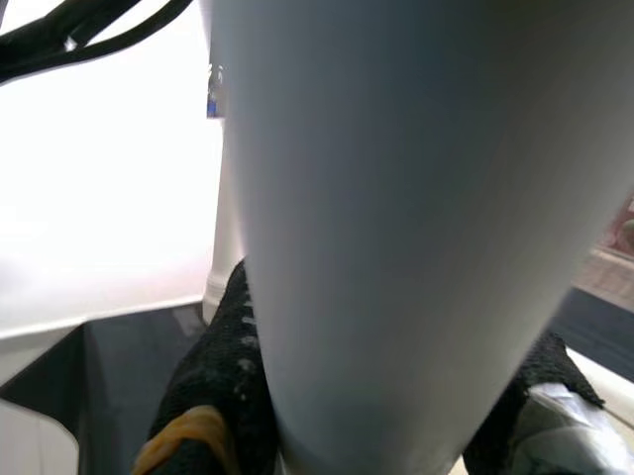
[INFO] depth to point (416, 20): 3.9 centimetres.
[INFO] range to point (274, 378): 6.3 centimetres.
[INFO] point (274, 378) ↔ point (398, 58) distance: 4.9 centimetres.
